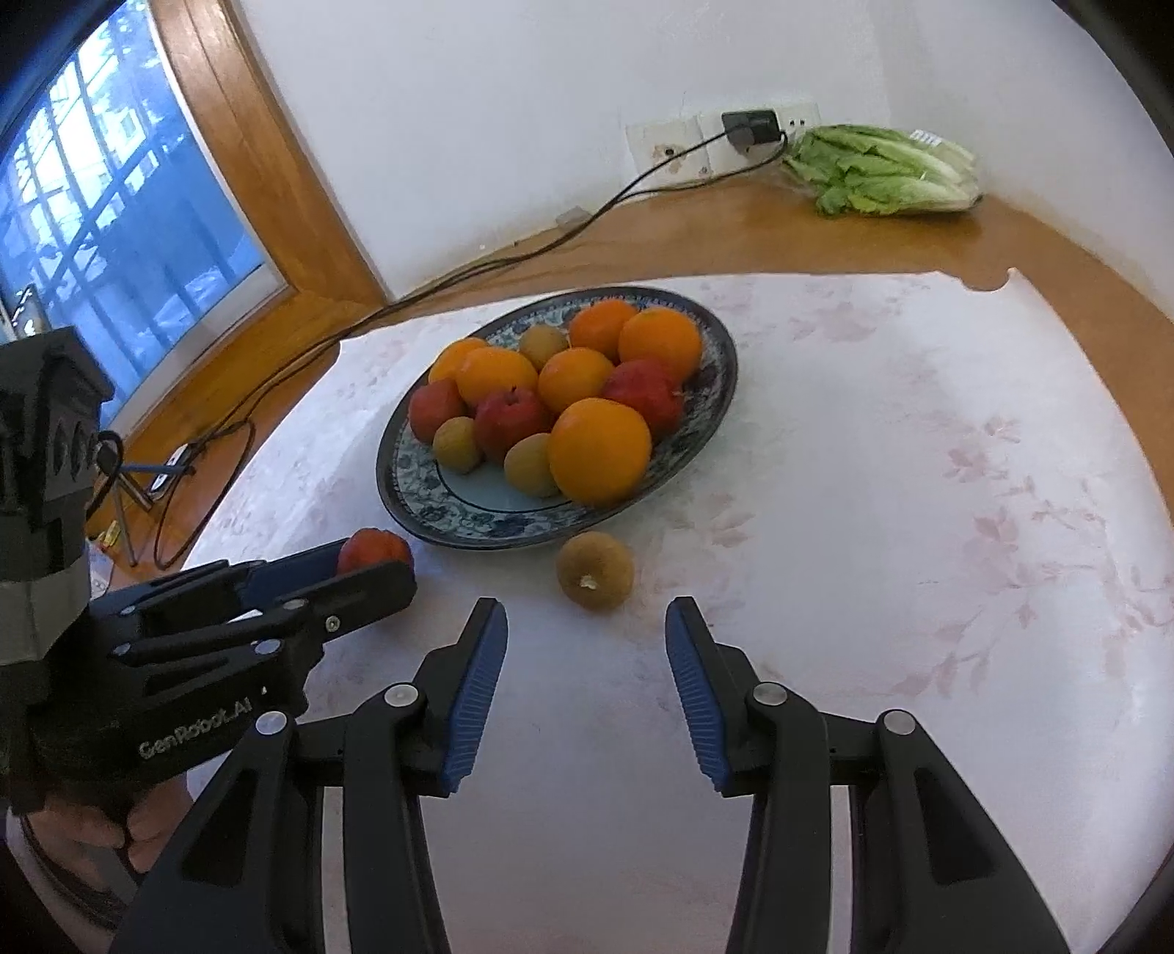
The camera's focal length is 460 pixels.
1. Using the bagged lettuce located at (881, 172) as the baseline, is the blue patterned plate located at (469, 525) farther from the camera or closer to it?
closer
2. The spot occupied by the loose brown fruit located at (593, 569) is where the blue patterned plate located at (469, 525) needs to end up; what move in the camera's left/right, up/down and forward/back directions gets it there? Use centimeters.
4.9 cm right, then 1.0 cm down, then 4.0 cm back
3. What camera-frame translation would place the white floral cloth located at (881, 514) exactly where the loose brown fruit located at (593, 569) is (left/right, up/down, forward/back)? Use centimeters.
9.8 cm left, then 1.5 cm down, then 0.3 cm forward
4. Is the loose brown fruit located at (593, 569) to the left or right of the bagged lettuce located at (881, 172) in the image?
left
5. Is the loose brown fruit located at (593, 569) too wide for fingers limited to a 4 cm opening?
no
